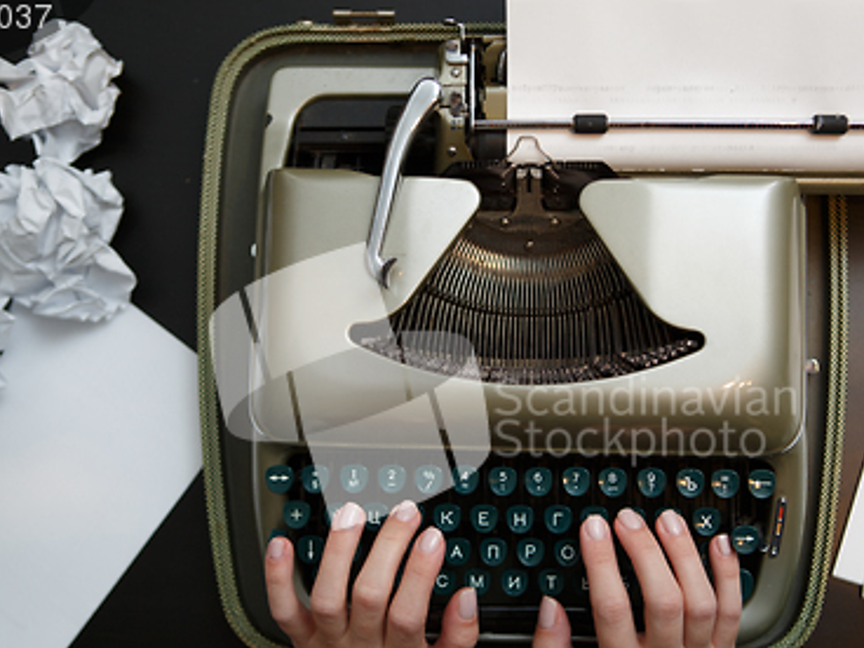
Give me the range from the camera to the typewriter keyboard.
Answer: 16.9 inches.
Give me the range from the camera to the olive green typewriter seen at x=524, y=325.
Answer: 16.5 inches.
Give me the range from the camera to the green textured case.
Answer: 19.4 inches.
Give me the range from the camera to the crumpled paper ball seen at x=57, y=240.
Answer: 19.3 inches.
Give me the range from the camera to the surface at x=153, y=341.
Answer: 20.4 inches.
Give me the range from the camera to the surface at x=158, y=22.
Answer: 20.7 inches.
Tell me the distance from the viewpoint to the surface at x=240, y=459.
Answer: 19.3 inches.
